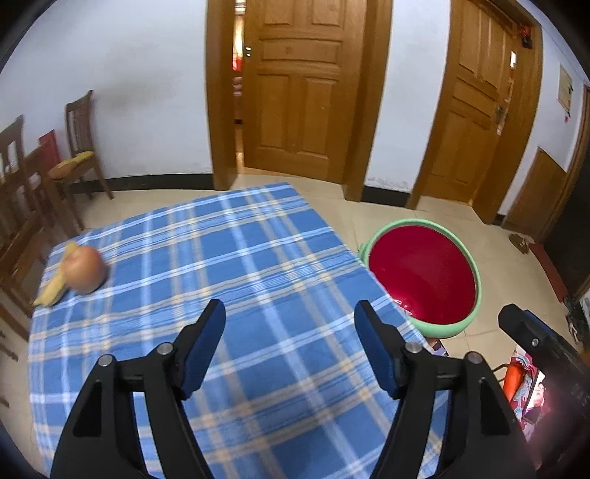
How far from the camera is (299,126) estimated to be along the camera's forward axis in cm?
140.3

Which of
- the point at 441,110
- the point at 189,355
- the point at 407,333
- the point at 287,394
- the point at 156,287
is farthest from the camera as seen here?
the point at 441,110

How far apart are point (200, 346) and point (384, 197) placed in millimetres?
1526

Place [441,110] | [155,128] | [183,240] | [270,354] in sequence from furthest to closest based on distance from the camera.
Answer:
[155,128] → [441,110] → [183,240] → [270,354]

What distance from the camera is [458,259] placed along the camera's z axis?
37.3cm

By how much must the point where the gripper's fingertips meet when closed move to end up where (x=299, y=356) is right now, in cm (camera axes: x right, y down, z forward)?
(0.7, 8.1, 8.4)

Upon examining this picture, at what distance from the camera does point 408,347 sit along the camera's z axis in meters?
0.07

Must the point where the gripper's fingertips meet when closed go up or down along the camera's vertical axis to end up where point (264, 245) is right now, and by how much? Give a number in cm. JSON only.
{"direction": "up", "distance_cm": 3.3}

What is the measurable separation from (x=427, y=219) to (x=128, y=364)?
66.45 inches

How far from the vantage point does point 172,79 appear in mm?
925

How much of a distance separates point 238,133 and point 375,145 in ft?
3.56

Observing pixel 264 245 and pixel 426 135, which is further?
pixel 426 135

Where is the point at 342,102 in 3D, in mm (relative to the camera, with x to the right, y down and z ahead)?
(311, -890, 1204)

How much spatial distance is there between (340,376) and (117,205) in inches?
72.08

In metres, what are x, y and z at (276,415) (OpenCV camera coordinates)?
(-0.015, 0.160, 0.166)

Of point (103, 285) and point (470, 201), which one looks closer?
point (103, 285)

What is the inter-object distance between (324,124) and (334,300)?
1385mm

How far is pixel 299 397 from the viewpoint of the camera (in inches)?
7.14

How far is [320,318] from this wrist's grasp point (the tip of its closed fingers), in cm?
13.3

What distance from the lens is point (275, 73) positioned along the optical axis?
1.17 meters

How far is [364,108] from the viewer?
1040 mm

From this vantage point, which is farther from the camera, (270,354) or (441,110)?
(441,110)

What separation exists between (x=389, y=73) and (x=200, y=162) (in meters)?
1.26

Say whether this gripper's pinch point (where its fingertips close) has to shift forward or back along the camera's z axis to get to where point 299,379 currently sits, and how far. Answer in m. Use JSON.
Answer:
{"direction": "forward", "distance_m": 0.065}

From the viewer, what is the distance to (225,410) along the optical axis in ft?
0.54

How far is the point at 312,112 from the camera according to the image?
51.74 inches

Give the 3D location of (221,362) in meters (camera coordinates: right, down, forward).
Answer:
(-0.072, 0.121, 0.201)
